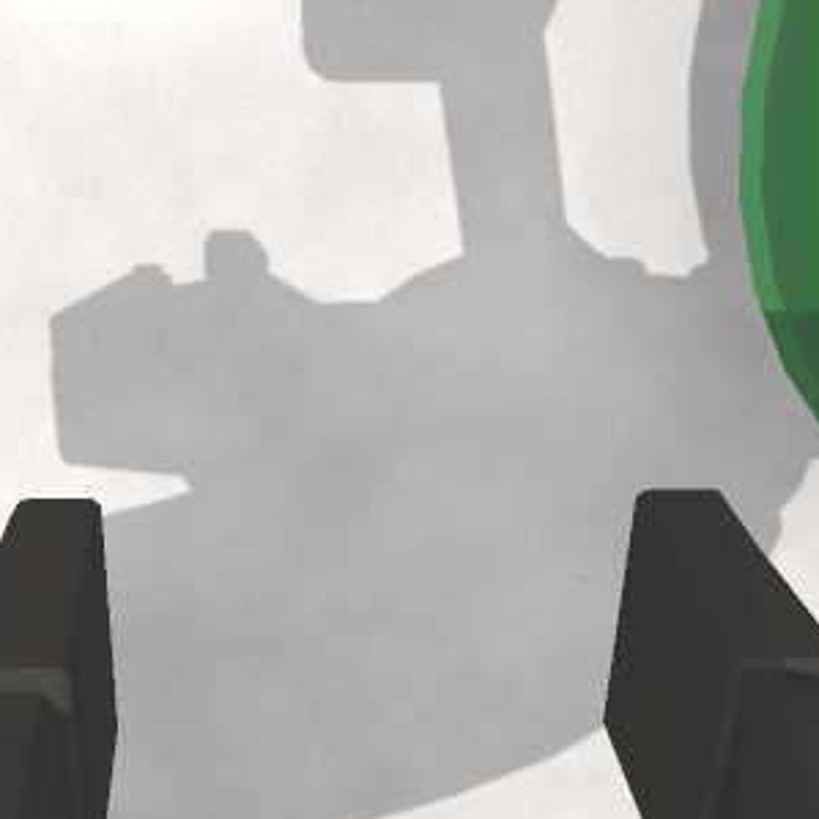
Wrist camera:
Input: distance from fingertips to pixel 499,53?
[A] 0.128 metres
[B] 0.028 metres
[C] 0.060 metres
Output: A
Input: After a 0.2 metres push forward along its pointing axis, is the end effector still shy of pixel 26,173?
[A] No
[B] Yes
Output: A
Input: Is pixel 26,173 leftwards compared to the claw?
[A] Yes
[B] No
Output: A
